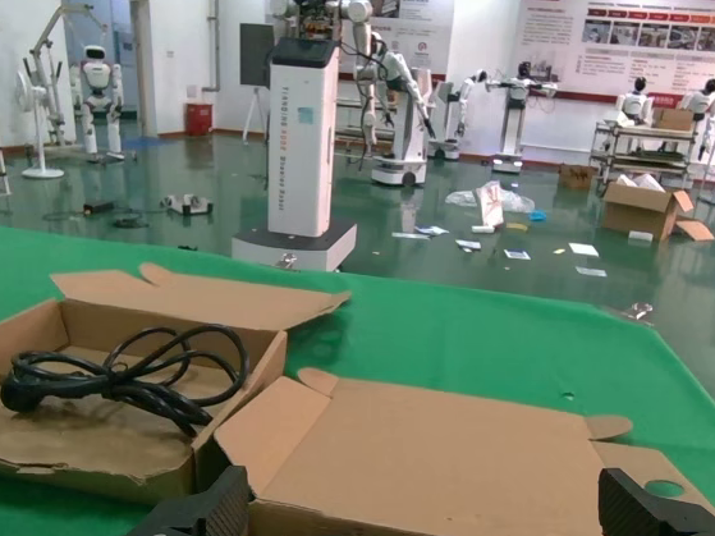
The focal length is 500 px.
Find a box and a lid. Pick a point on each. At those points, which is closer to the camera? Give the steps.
Box: pixel (94, 444), depth ≈ 39.1 cm
Lid: pixel (191, 297), depth ≈ 61.5 cm
Depths: 39.1 < 61.5
Closer: box
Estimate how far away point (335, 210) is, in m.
4.393
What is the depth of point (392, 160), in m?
5.425
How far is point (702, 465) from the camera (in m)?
0.432
